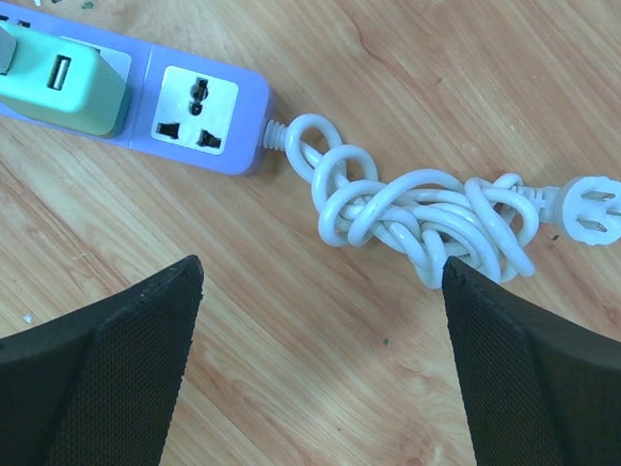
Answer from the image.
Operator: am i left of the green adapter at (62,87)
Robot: no
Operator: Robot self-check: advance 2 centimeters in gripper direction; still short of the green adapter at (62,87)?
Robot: yes
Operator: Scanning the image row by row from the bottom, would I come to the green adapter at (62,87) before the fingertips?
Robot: no
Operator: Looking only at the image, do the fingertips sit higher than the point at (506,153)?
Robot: no
